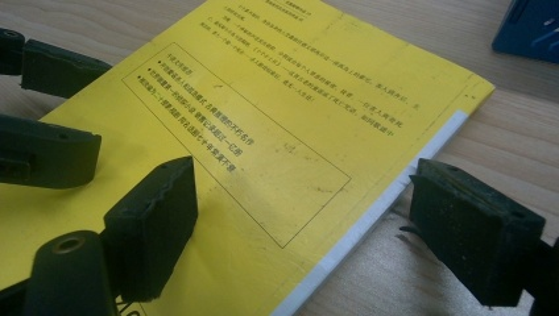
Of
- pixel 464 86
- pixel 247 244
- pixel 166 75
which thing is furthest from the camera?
pixel 166 75

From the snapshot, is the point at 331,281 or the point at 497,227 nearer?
the point at 497,227

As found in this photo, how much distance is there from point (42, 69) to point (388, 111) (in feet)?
0.539

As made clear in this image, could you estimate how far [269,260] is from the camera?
81mm

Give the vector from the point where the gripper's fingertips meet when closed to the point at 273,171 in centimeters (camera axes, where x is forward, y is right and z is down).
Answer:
(-1.9, -1.1, -0.2)

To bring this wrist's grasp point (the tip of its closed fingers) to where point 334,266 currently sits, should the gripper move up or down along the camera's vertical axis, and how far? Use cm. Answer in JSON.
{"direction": "down", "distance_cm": 2.6}

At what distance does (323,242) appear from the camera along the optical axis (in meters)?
0.083

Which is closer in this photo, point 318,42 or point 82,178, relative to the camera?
point 82,178

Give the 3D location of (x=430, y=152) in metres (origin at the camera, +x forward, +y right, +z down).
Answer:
(0.102, 0.054, -0.002)

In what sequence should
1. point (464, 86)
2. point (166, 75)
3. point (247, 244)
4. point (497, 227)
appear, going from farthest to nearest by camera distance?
point (166, 75) → point (464, 86) → point (247, 244) → point (497, 227)

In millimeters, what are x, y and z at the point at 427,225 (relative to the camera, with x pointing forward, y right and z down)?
(81, 42, 19)

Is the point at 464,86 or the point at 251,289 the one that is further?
the point at 464,86

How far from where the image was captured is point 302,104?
0.108m

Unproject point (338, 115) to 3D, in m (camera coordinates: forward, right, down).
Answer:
(0.115, 0.024, -0.017)

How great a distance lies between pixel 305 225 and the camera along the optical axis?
84mm

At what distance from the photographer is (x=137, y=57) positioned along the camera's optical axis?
143mm

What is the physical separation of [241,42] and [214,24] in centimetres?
2.3

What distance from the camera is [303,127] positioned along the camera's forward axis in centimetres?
10.1

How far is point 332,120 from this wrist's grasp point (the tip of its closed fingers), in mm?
25

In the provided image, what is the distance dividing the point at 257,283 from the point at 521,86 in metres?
0.140

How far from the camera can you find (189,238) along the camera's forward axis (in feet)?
0.286

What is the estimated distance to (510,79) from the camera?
5.08 inches

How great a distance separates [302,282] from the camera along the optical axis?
0.078 m

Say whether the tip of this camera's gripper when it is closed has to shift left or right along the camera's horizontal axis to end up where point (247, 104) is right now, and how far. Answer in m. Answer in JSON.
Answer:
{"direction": "left", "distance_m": 0.021}

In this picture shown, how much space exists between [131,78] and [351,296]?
5.18 inches

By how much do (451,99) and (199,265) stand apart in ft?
0.359

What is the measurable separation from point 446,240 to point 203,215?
2.75 inches
